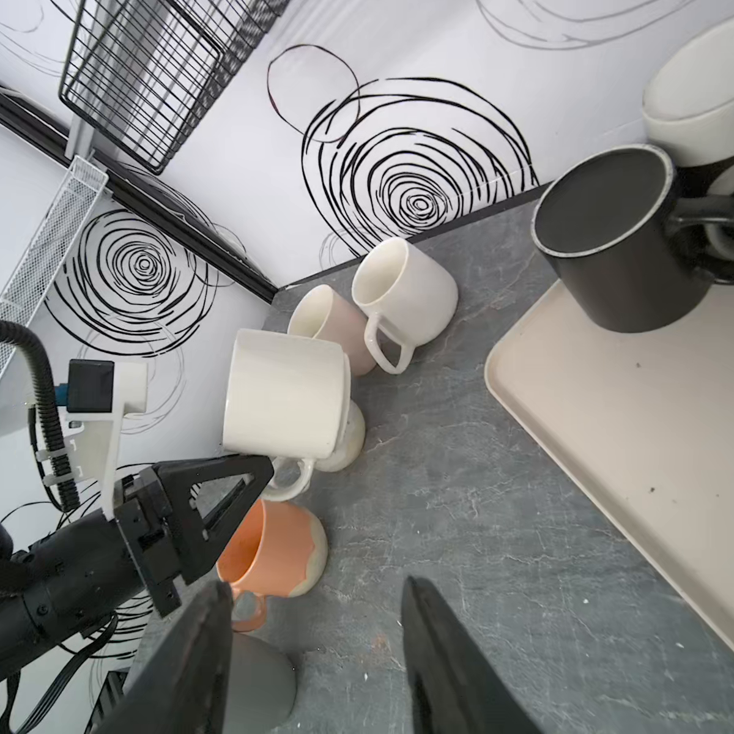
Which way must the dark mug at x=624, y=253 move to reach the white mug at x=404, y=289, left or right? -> Left
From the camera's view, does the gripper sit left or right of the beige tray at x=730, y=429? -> Left
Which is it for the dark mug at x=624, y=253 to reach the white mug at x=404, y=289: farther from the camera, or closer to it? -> Farther
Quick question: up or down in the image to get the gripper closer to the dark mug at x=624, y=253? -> Up
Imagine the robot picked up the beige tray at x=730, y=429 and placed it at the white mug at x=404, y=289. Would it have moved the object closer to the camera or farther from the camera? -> Farther
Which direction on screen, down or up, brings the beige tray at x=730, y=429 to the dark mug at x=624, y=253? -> Up
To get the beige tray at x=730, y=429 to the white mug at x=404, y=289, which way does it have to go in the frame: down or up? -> Up
